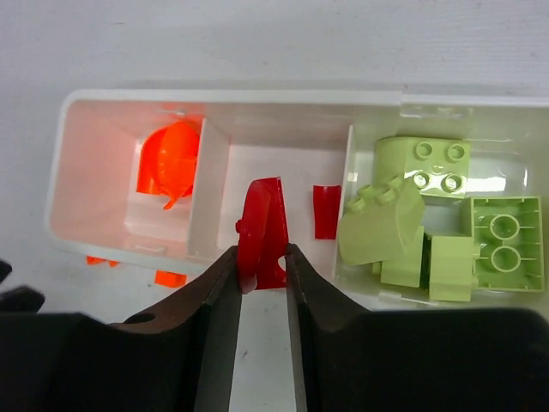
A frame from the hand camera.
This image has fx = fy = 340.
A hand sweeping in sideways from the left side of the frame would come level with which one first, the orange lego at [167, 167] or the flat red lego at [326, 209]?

The orange lego.

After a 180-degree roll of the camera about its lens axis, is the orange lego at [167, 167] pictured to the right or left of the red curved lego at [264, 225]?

Right.

